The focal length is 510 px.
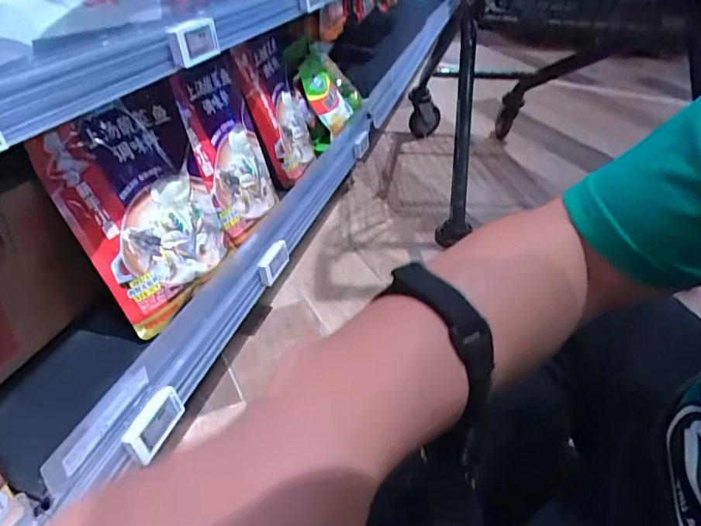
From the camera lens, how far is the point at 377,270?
89.5 centimetres

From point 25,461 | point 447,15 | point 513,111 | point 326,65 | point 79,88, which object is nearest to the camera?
point 79,88

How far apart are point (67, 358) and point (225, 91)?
0.394m

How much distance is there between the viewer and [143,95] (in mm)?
562

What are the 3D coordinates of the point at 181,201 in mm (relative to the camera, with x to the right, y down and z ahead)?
(-199, -73, 608)

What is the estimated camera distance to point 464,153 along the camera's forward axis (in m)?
0.786

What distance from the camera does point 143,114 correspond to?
0.582 m

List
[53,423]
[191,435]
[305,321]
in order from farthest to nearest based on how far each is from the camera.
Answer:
[305,321]
[191,435]
[53,423]

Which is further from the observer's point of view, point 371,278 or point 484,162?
point 484,162

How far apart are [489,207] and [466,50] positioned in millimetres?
379

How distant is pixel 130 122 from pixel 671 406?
1.978ft

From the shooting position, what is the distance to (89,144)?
1.738 feet

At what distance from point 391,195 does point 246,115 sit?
45.0 centimetres

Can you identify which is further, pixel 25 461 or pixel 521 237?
pixel 25 461

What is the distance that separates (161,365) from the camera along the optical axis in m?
0.523

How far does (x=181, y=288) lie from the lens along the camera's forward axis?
1.912 ft

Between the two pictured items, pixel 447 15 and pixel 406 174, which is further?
pixel 447 15

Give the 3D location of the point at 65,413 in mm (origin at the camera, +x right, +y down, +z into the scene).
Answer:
(-277, 147, 499)

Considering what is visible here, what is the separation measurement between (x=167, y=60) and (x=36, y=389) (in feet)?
1.154

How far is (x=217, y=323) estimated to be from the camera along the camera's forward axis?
2.003 ft

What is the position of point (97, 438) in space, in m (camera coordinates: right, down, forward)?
(-0.225, 0.156, 0.457)

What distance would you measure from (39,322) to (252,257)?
255 mm

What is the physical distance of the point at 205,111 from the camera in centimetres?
66.7
